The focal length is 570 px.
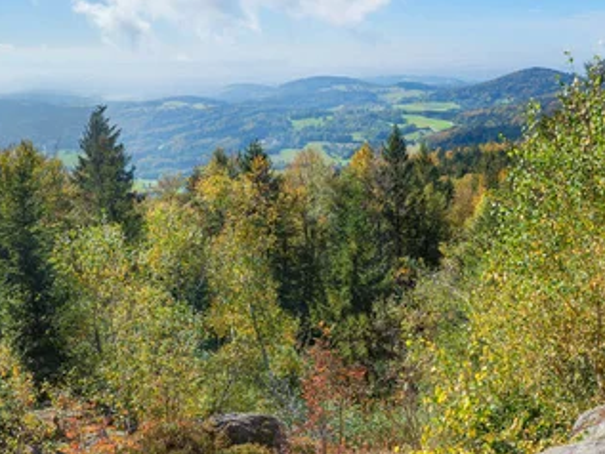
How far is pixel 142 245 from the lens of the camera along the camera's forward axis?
33601 mm

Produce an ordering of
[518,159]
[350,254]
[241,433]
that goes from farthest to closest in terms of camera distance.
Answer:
[350,254] → [241,433] → [518,159]

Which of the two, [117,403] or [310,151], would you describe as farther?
[310,151]

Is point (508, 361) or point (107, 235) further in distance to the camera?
point (107, 235)

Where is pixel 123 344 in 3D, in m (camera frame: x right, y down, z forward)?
(-6.59, 4.39, 21.99)

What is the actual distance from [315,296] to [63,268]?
24626 millimetres

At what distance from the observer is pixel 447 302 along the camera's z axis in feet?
96.7

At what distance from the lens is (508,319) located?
10.7 metres

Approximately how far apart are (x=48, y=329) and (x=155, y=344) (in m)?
9.98

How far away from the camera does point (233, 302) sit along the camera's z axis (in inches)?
1416

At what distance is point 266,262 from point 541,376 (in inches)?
1455

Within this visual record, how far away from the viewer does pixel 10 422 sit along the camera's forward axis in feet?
47.4

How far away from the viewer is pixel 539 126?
37.3ft

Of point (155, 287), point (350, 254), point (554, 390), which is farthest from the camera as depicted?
point (350, 254)

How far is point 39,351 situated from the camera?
92.9 feet

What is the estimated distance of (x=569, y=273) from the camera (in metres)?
10.2

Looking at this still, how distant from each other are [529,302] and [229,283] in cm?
2705

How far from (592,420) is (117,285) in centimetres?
2092

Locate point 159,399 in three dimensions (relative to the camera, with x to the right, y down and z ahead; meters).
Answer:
(-4.73, 5.81, 19.68)

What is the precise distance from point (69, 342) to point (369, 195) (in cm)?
2848

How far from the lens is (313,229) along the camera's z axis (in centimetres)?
5446

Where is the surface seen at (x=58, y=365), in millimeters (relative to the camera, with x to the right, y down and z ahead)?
(-11468, 6593, 28288)

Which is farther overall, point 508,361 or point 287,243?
point 287,243
